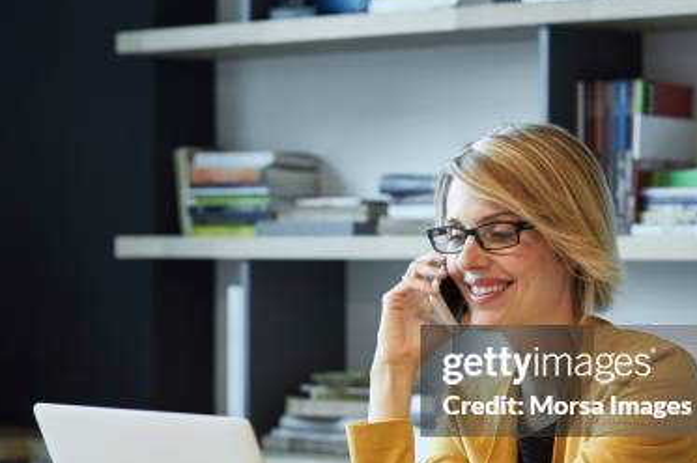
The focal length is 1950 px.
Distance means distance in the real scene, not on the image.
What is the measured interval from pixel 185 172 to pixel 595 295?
2104 mm

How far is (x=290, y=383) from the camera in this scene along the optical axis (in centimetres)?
442

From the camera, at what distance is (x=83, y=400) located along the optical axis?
4.63 metres

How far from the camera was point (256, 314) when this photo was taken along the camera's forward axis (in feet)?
14.2

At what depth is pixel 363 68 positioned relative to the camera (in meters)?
4.51

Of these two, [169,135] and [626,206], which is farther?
[169,135]

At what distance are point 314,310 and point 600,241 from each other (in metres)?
2.00

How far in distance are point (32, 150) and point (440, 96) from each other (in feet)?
3.45

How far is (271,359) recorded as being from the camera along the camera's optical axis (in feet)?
14.4

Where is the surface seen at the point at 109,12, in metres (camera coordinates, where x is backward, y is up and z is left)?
(-4.59, 0.52, 0.56)

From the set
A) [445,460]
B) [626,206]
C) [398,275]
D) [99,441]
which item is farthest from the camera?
[398,275]

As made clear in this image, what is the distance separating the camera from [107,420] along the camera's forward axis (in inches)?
83.3

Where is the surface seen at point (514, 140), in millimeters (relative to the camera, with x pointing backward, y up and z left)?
(-2499, 116, -213)

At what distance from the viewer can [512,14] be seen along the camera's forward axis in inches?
152

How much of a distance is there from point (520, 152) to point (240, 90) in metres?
2.28

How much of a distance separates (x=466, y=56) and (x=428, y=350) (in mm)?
1689

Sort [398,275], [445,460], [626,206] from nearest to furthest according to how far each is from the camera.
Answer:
[445,460] → [626,206] → [398,275]

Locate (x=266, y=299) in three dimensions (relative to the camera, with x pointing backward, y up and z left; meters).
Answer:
(-4.38, -0.15, 0.18)

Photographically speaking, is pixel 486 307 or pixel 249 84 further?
pixel 249 84

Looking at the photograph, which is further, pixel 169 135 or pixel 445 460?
pixel 169 135

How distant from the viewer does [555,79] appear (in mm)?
3833

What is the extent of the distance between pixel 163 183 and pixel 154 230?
114 mm

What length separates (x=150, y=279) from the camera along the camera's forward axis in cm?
450
